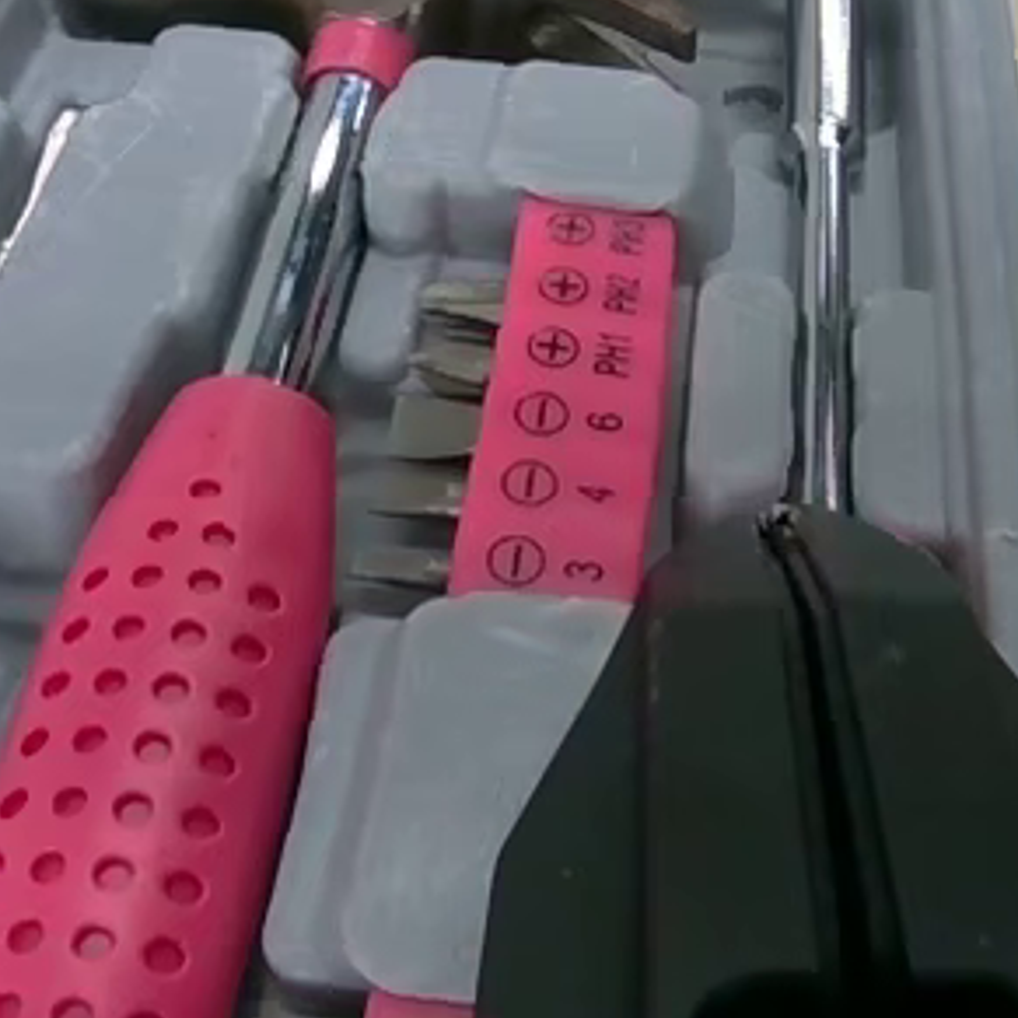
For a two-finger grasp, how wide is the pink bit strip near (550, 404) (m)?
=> about 0.015m
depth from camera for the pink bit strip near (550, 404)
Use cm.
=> about 11.5cm
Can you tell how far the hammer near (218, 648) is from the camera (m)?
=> about 0.101m
